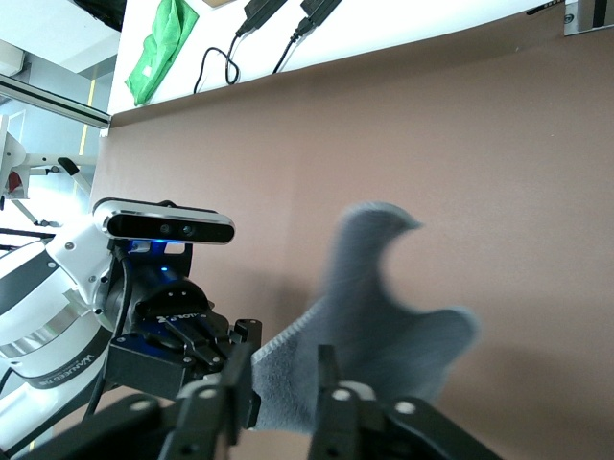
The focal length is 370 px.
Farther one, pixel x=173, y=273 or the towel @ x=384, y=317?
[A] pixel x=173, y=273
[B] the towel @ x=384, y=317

[A] pixel x=173, y=273

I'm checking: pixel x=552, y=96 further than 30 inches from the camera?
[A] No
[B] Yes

[A] No

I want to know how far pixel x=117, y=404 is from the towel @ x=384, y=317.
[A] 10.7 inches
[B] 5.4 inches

[B] 5.4 inches

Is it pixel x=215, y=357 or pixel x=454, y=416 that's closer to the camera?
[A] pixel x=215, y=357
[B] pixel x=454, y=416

[A] pixel x=215, y=357

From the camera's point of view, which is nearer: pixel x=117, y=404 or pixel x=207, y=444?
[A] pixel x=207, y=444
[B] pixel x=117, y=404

[A] pixel x=207, y=444

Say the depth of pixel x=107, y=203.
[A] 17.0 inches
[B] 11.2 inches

[B] 11.2 inches

